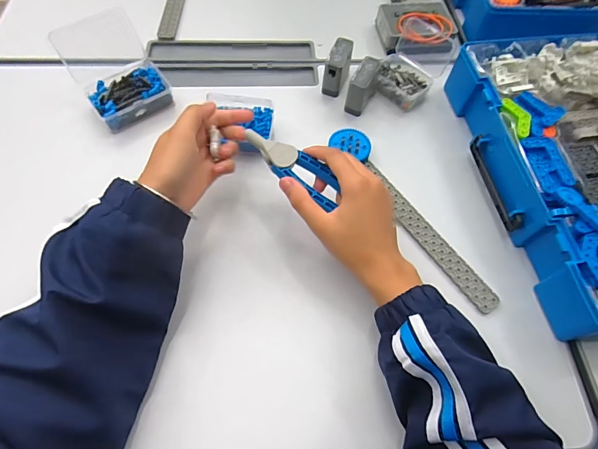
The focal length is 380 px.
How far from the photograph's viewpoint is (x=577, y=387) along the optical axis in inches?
14.32

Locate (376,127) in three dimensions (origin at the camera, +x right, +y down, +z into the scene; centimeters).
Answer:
(10.1, -12.7, 50.2)

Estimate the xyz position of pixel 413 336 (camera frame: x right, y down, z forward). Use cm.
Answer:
(8.9, 8.7, 29.7)

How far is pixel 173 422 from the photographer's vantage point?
0.336 m

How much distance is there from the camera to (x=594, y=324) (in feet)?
1.097

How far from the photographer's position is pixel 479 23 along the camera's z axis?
0.550 meters

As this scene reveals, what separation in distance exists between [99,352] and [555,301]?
41.5 cm

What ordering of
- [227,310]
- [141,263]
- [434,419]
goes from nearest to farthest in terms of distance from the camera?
[434,419], [141,263], [227,310]

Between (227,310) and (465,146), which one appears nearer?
(227,310)

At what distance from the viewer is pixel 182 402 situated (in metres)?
0.344

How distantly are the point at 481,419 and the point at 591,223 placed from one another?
221 millimetres

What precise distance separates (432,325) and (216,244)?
235 millimetres

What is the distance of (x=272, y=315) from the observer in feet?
1.264

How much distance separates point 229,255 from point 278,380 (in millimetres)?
137

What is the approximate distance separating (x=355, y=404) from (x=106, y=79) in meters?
0.476

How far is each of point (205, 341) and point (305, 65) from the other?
401mm

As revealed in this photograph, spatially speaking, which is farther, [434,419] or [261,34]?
[261,34]

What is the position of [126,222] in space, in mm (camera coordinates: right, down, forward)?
(-141, -1, 313)

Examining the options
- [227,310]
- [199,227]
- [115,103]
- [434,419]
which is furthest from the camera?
[115,103]

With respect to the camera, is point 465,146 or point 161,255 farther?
point 465,146

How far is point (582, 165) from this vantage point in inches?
16.65

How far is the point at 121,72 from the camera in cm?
49.4

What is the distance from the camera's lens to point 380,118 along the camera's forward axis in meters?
0.508
